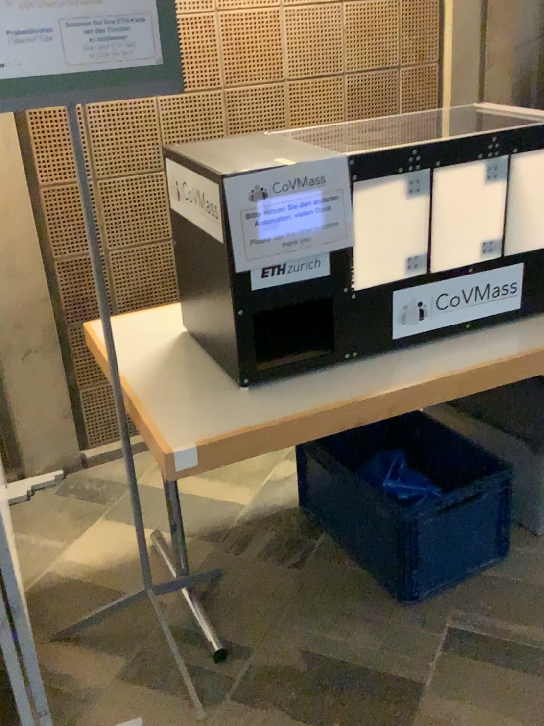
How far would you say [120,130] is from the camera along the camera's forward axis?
2676 millimetres

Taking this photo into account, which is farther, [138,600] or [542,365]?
[138,600]

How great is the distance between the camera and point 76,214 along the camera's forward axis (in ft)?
8.84

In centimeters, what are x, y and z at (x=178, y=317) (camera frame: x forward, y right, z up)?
(226, -27, 13)

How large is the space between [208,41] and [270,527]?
5.52 feet

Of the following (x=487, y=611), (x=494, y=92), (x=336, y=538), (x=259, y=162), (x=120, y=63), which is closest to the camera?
(x=120, y=63)

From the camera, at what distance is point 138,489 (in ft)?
8.43

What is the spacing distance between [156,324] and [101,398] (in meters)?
0.87

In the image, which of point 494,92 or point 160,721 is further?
point 494,92

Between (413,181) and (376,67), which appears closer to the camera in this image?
(413,181)

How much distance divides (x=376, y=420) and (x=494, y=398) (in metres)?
0.76

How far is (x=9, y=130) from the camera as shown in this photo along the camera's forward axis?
8.07 ft

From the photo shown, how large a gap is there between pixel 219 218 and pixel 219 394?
42 cm

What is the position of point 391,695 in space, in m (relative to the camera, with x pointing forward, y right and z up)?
(1.94, 0.29, -0.81)

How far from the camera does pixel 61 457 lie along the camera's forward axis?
3008 mm

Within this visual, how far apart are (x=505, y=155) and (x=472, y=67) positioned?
1.49 m

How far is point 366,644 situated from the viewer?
210cm

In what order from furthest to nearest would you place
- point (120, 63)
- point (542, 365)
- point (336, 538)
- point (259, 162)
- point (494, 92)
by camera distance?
point (494, 92)
point (336, 538)
point (542, 365)
point (259, 162)
point (120, 63)

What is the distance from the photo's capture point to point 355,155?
1.77 metres

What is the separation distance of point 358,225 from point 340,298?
18 centimetres

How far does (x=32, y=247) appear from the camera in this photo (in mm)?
2639

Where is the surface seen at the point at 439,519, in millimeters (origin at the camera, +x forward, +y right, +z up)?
(2239, 476, -444)

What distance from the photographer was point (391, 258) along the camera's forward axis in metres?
1.91
